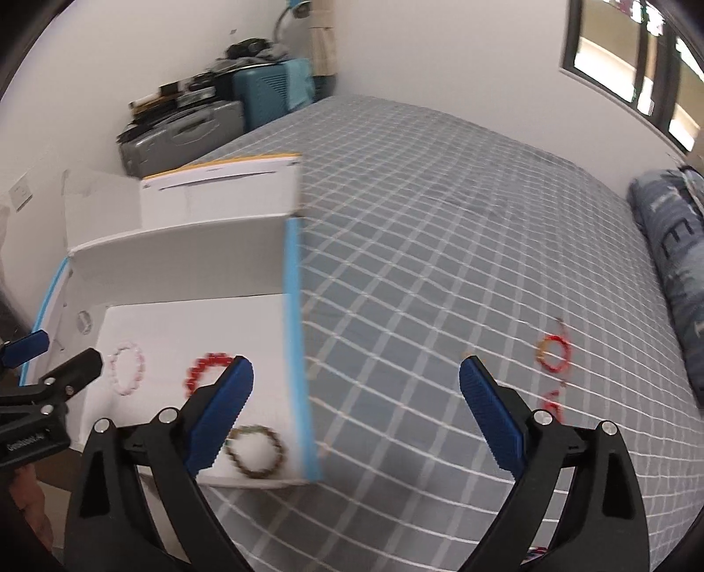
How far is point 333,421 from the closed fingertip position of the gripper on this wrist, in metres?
0.154

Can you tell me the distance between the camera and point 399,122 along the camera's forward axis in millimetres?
853

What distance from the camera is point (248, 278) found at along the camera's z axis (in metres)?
0.309

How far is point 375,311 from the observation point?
1.102ft

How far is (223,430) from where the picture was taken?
0.256ft

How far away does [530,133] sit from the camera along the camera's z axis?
0.795 metres

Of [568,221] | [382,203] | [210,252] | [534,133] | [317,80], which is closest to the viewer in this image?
[210,252]

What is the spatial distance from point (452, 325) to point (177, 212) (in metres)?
0.512

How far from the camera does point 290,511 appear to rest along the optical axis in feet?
0.581

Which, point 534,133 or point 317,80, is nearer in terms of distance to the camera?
point 534,133

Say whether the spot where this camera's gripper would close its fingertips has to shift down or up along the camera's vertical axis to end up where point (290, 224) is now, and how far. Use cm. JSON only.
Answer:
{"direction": "up", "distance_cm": 9.6}

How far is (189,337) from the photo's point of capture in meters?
0.284

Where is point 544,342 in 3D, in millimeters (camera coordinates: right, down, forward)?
(263, 80, 316)

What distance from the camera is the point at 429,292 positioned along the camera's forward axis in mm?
368

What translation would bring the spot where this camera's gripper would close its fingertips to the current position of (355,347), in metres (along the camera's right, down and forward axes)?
(-0.006, 0.032, 0.170)

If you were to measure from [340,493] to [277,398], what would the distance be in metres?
0.117

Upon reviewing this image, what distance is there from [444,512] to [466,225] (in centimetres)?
48.3

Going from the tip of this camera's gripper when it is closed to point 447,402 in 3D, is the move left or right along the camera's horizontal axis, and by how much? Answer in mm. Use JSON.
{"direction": "right", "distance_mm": 92}

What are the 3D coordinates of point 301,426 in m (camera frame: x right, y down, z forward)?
(-0.034, 0.080, 0.139)

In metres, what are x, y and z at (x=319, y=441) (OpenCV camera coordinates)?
(-0.040, 0.152, 0.232)

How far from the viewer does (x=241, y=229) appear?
0.254 m

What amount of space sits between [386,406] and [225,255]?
237 mm

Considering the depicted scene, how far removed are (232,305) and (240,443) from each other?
6.82 inches

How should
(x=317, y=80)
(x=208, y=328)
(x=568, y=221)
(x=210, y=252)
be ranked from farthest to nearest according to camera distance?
(x=317, y=80)
(x=568, y=221)
(x=208, y=328)
(x=210, y=252)

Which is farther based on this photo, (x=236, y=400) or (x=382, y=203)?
(x=382, y=203)

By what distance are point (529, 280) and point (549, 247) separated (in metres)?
0.173

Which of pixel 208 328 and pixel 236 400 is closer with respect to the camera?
pixel 236 400
